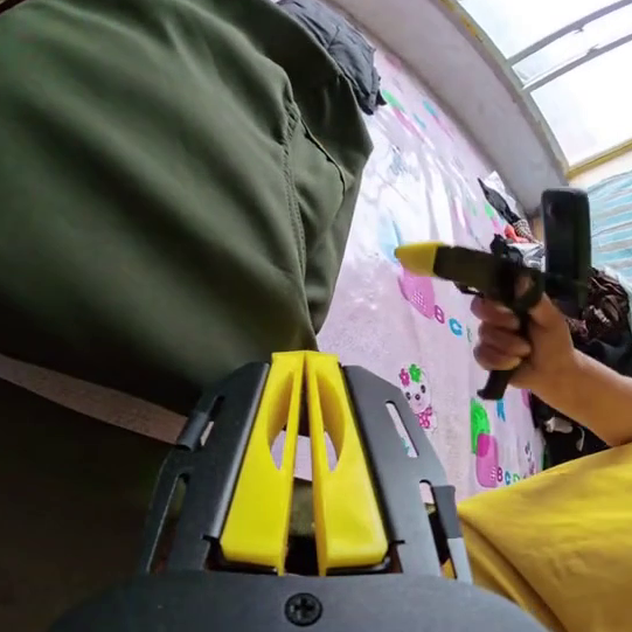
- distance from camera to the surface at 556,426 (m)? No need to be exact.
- 1.15 m
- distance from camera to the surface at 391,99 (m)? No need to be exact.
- 1.24 m
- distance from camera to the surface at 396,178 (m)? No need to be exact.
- 0.91 m
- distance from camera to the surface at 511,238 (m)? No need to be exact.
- 1.63 m
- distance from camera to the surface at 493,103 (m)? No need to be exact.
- 2.00 m
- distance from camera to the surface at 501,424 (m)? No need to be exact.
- 0.86 m
